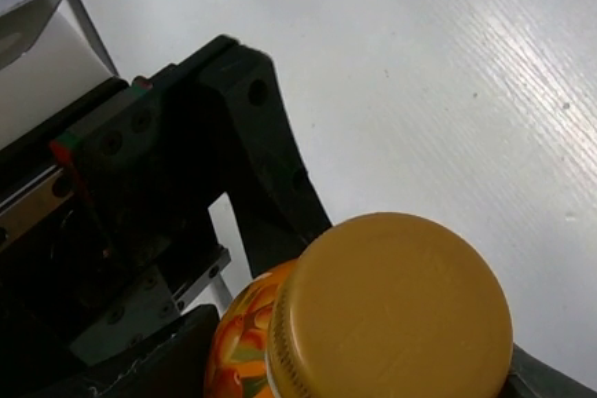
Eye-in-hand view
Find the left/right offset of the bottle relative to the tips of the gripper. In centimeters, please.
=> right: 0.7 centimeters
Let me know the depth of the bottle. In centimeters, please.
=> 8.4 centimeters
